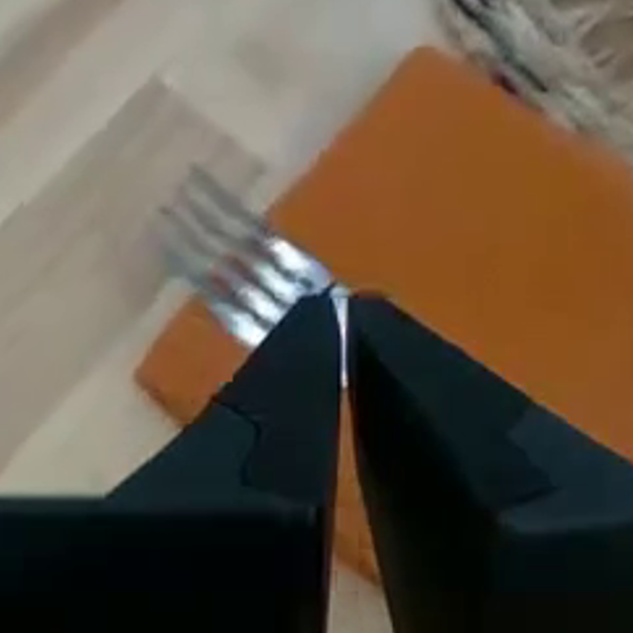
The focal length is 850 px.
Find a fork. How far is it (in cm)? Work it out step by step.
Pixel: (247, 270)
Endpoints: (218, 318), (281, 238)
Size in the image = √((281 − 218)² + (318 − 238)²) = 102 px
Actual size ≈ 2.6 cm
Distance = focal length × actual size / size in the image = 850 × 2.6 / 102 = 21.7 cm
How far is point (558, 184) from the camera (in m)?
0.22
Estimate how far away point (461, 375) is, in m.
0.08
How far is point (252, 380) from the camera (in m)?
0.08
